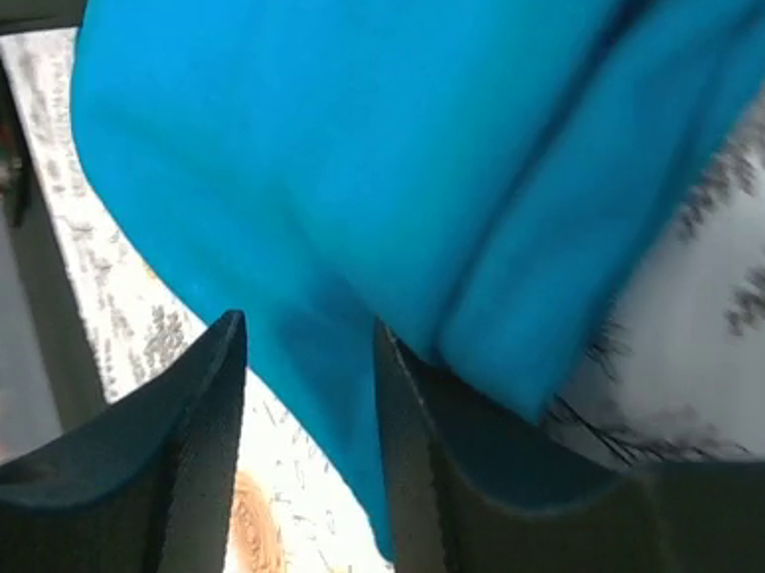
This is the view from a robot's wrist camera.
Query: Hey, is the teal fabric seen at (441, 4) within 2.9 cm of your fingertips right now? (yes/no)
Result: No.
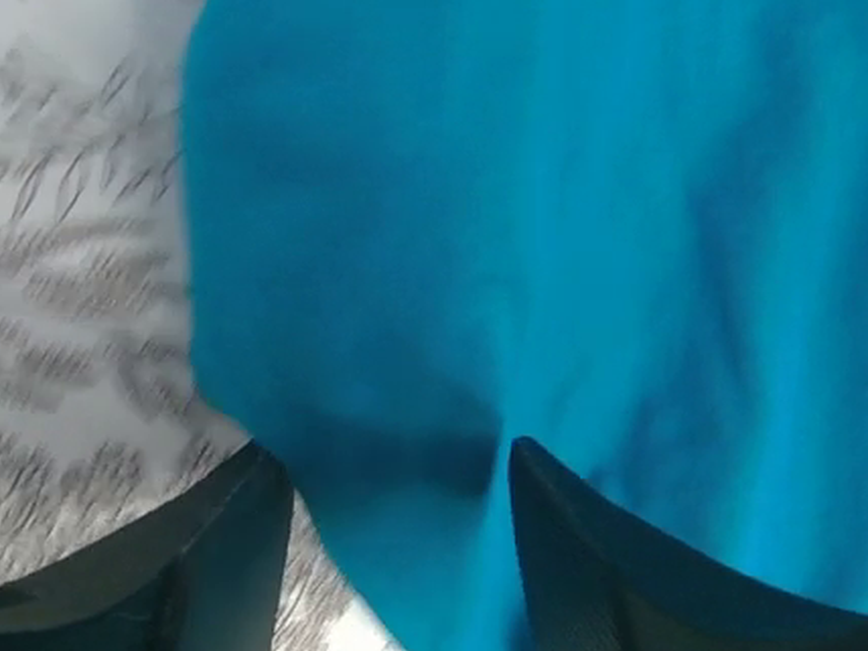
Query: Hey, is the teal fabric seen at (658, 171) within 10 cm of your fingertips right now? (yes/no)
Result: Yes.
